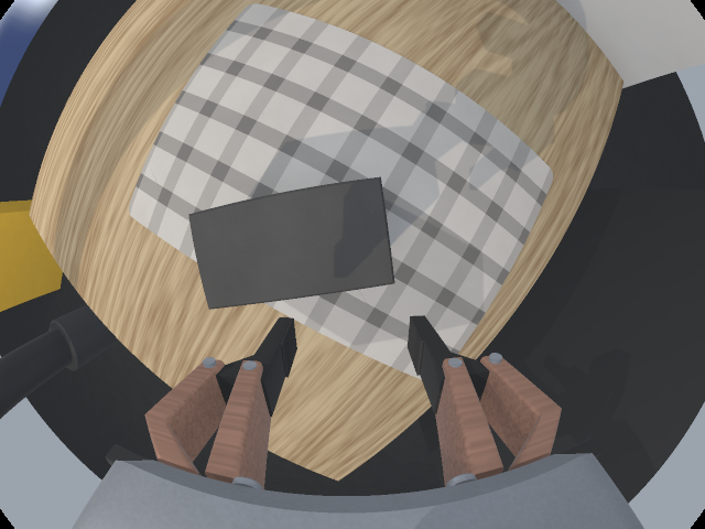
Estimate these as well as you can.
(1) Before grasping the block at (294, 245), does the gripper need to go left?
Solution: Yes
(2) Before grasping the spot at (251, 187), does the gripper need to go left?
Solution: Yes
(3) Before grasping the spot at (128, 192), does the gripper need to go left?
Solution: Yes
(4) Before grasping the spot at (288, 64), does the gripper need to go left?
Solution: Yes
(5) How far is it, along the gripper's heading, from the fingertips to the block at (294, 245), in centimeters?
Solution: Around 4.0 centimeters
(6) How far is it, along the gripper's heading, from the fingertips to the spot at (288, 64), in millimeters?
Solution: Around 141 millimeters
